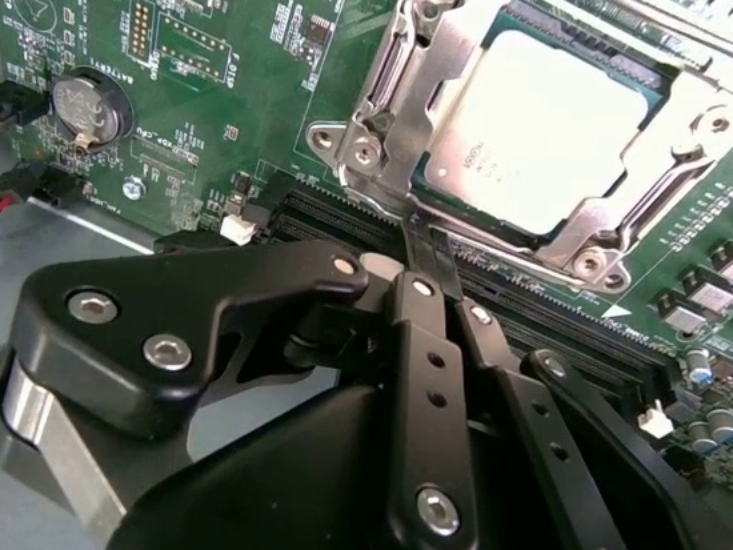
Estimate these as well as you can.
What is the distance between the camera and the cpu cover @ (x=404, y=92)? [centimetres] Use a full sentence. The range from the camera to the cpu cover @ (x=404, y=92) is 12.7 centimeters.
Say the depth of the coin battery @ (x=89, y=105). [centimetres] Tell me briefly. The coin battery @ (x=89, y=105) sits 15.1 centimeters from the camera.
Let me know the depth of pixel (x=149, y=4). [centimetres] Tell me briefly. The photo places pixel (x=149, y=4) at a depth of 13.5 centimeters.
